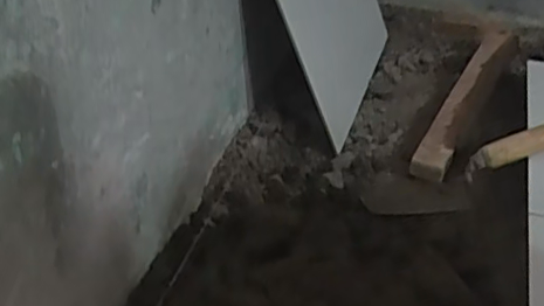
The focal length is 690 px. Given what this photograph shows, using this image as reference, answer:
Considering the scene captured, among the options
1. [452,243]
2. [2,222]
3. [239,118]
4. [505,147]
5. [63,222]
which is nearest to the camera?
[2,222]

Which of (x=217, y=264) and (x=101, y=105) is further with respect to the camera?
(x=217, y=264)

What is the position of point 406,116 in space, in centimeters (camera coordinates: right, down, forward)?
(21.0, -5.8, 107.4)

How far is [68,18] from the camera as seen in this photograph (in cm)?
53.5

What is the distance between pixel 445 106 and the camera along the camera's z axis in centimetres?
101.7

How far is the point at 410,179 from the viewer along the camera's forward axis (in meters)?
0.93

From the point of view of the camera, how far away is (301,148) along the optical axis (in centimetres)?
99.8

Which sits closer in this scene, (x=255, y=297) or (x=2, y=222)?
(x=2, y=222)

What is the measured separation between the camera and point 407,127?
3.417 ft

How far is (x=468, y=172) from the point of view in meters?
0.89

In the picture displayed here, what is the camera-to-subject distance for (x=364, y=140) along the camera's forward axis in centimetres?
102.5

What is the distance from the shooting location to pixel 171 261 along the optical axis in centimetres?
77.4

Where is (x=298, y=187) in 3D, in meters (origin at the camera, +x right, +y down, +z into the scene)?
(0.036, 0.046, 0.916)

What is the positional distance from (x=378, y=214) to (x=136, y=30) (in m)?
0.38

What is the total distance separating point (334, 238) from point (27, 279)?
31.2 centimetres

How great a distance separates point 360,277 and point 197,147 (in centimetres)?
28.3

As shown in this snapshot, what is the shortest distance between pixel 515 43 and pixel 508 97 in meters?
0.19

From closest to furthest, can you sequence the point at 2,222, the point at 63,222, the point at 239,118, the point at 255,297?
1. the point at 2,222
2. the point at 63,222
3. the point at 255,297
4. the point at 239,118

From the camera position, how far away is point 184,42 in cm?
74.3

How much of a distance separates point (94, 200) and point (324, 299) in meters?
0.23

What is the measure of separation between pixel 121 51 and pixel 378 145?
48.9 cm

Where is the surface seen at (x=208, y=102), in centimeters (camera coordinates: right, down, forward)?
(-7.8, -6.3, 85.4)

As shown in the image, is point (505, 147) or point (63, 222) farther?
point (505, 147)
